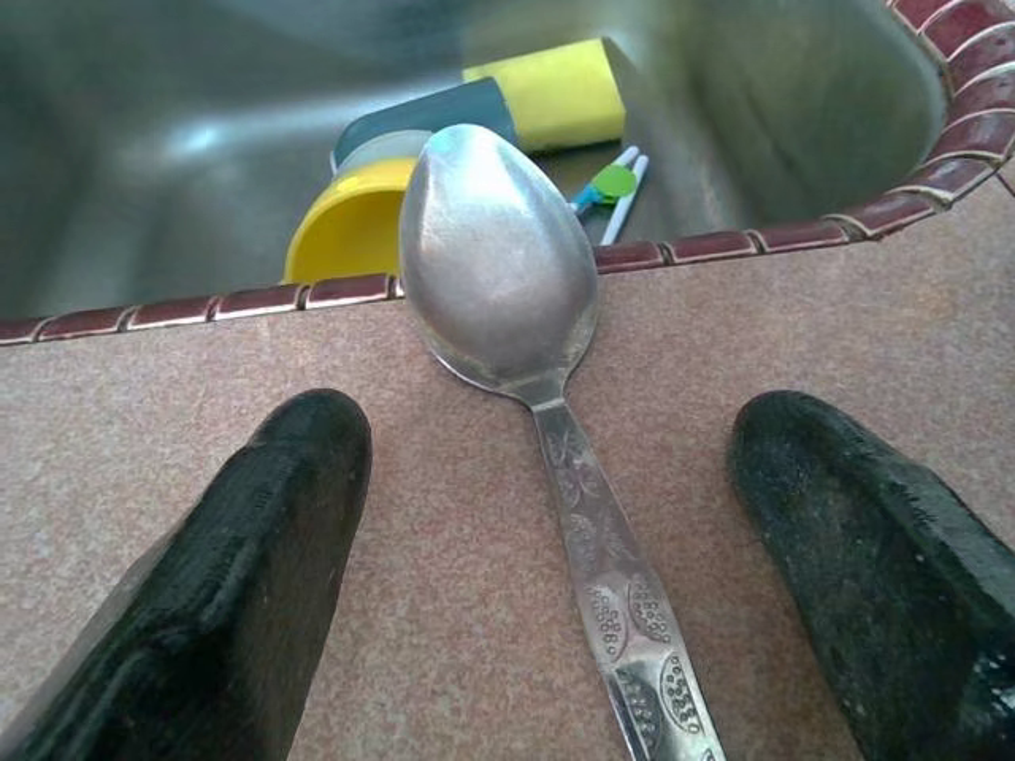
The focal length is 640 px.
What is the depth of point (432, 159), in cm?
11.9
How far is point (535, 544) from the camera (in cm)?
9.8
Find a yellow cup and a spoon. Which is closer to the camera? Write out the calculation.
Yellow cup: at (346, 237), depth ≈ 25.9 cm
Spoon: at (498, 265), depth ≈ 11.5 cm
Comparison: 11.5 < 25.9
Closer to the camera: spoon
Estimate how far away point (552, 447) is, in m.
0.105
